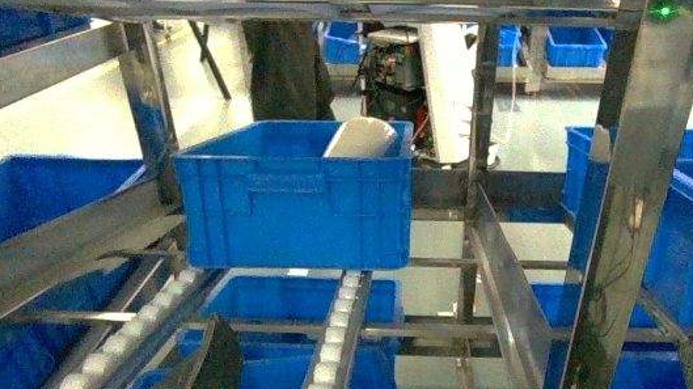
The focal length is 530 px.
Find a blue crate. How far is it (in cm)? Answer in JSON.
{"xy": [267, 203], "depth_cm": 71.1}
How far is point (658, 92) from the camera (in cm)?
27.7
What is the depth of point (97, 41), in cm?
87.8
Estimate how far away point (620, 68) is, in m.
0.28
